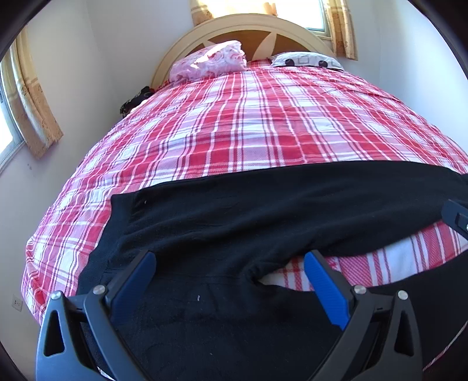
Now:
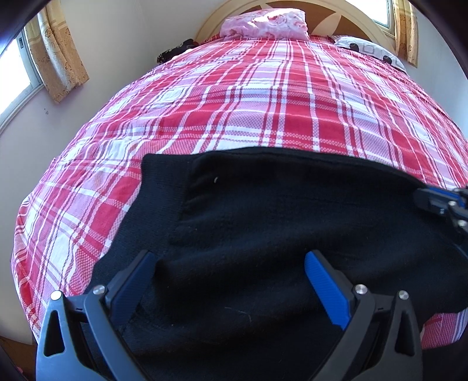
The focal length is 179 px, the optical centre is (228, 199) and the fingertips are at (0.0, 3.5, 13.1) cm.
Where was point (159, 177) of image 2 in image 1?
[119, 205]
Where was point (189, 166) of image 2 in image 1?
[132, 197]
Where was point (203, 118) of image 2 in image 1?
[145, 168]
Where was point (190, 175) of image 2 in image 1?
[133, 202]
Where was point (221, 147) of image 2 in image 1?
[153, 184]
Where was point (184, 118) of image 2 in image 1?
[134, 170]
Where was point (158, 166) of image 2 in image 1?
[119, 200]
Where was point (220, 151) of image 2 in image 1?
[151, 186]
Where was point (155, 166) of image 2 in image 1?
[117, 201]
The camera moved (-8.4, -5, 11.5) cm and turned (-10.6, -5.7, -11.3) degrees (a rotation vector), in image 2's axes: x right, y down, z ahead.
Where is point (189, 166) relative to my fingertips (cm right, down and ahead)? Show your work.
Match in image 1: (132, 197)
Lens distortion: too large to triangulate
Depth by eye ≈ 13.9 cm
Right of the camera ≈ -3.2 cm
Down from the camera ≈ -2.6 cm
Offset = (right, down, depth) − fingertips = (-3.2, -2.6, 13.9) − (0.0, 3.5, 13.1) = (-3.2, -6.1, 0.8) cm
Would closing now pinch that exact spot? no
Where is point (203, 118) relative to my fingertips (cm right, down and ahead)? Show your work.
Match in image 1: (145, 168)
Lens distortion: too large to triangulate
Depth by eye ≈ 21.0 cm
Right of the camera ≈ -3.2 cm
Down from the camera ≈ -10.3 cm
Offset = (right, down, depth) − fingertips = (-3.2, -10.3, 21.0) − (0.0, 3.5, 13.1) = (-3.2, -13.8, 7.9) cm
Would closing now pinch that exact spot? no
